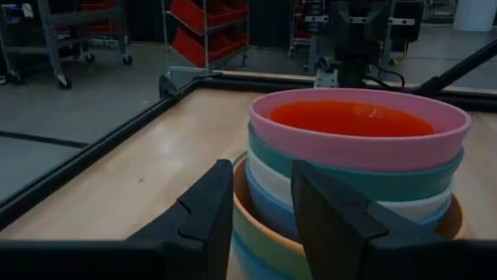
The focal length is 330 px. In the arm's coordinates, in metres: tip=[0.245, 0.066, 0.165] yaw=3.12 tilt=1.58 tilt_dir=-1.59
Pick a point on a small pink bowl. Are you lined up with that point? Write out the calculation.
Small pink bowl: pixel (364, 154)
Going straight down, the gripper lands: below the image
Offset right in the image: about 0.061 m
Offset up in the image: about 0.064 m
Image right, in the arm's axes = (cos(yaw), sin(yaw)) = (cos(3.12), sin(3.12)) = (-1.000, 0.022)
Image up, in the arm's axes = (-sin(yaw), cos(yaw)) = (-0.022, -1.000)
Move = offset right * image right + offset up * image up = 0.061 * (-1.000, 0.022) + 0.064 * (-0.022, -1.000) = (-0.062, -0.063) m
Target = tip + move = (0.245, 0.066) + (-0.062, -0.063) = (0.183, 0.003) m
Distance to move = sqrt((-0.062)^2 + (-0.063)^2) = 0.088 m
Lined up (within 0.02 m)? 0.088 >= 0.02, so no
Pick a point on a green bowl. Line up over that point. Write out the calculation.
Green bowl: pixel (386, 186)
Going straight down, the gripper lands: below the image
Offset right in the image: about 0.075 m
Offset up in the image: about 0.062 m
Image right, in the arm's axes = (cos(yaw), sin(yaw)) = (cos(3.12), sin(3.12)) = (-1.000, 0.022)
Image up, in the arm's axes = (-sin(yaw), cos(yaw)) = (-0.022, -1.000)
Move = offset right * image right + offset up * image up = 0.075 * (-1.000, 0.022) + 0.062 * (-0.022, -1.000) = (-0.076, -0.060) m
Target = tip + move = (0.245, 0.066) + (-0.076, -0.060) = (0.169, 0.006) m
Distance to move = sqrt((-0.076)^2 + (-0.060)^2) = 0.097 m
Lined up before the move (within 0.02 m)? 0.097 >= 0.02, so no
